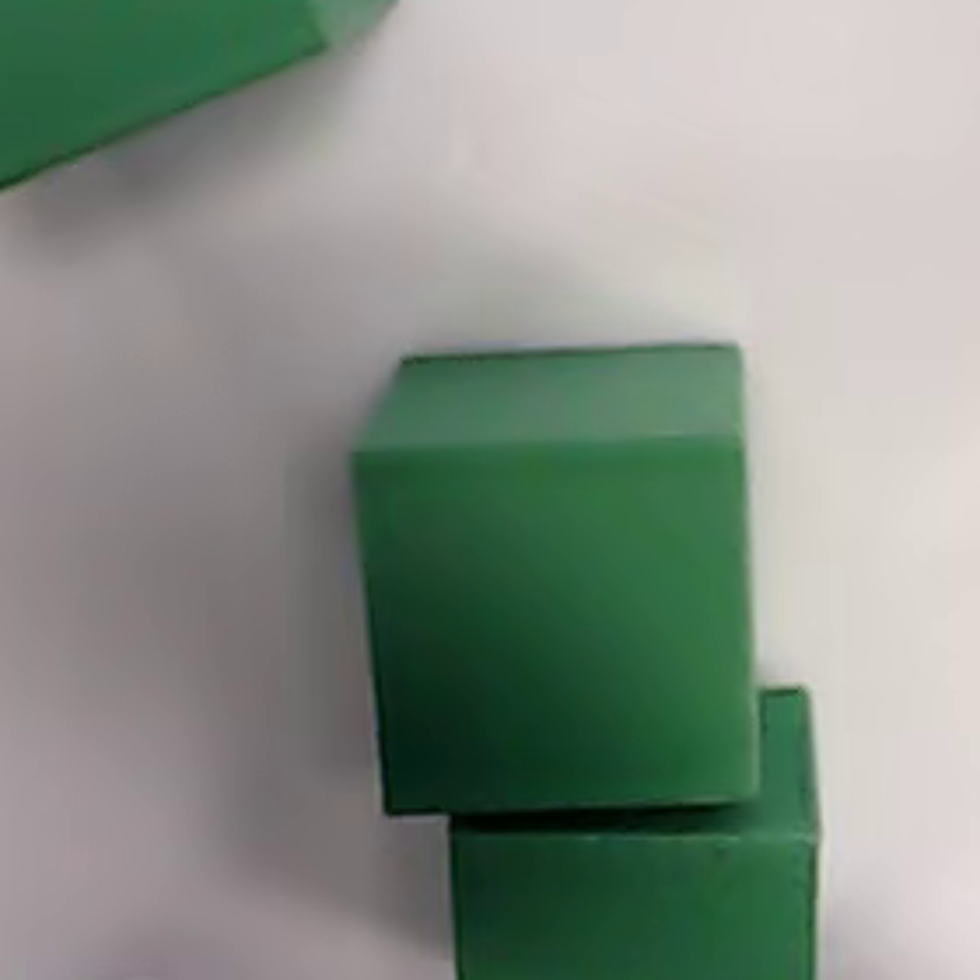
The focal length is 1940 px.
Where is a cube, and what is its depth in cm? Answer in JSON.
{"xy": [642, 957], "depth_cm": 10.8}
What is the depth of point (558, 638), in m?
0.100
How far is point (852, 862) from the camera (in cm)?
12.3
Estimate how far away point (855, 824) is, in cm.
12.2
